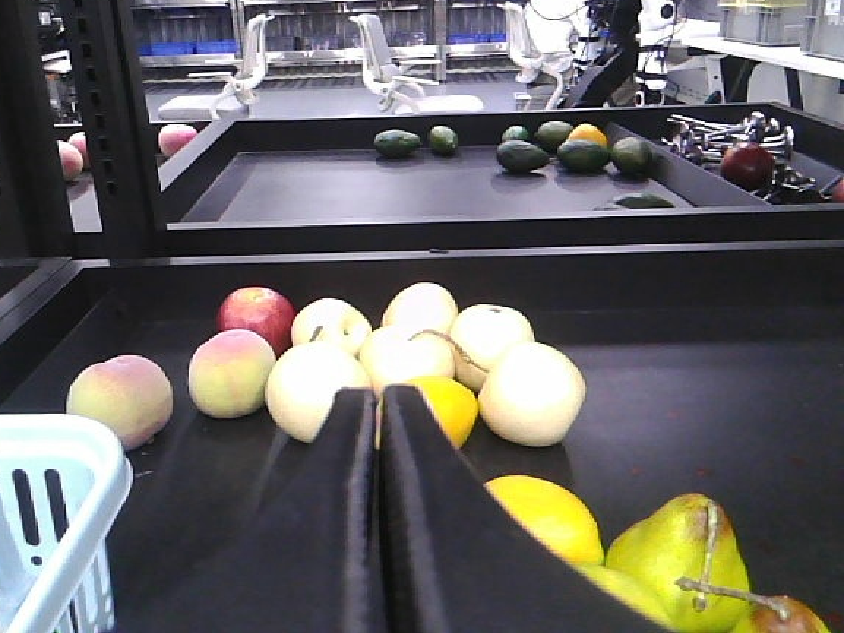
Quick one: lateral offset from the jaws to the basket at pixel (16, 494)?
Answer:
7 inches to the left.
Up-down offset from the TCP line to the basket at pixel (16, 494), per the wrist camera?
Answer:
7 inches down.
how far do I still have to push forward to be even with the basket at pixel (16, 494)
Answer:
8 inches.
